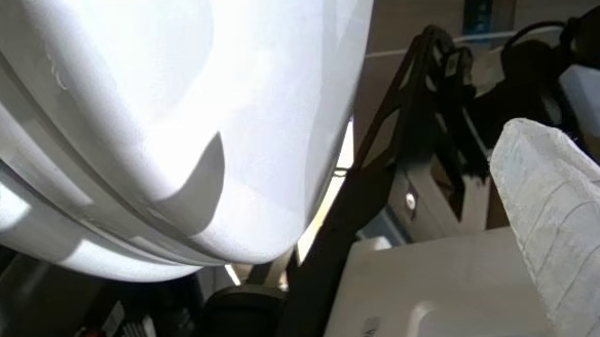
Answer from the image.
What's the z-distance of the spot at (x=398, y=317) from the camera?
[A] 1.424 metres
[B] 0.748 metres
[C] 0.393 metres
C
How far back from the lens is the spot at (x=473, y=7)?
[A] 0.530 metres
[B] 1.355 metres
[C] 0.331 metres
[D] 0.847 metres
B
How far do you reckon the spot at (x=598, y=97) is from the spot at (x=86, y=290)?
[A] 0.436 metres
[B] 0.922 metres
A
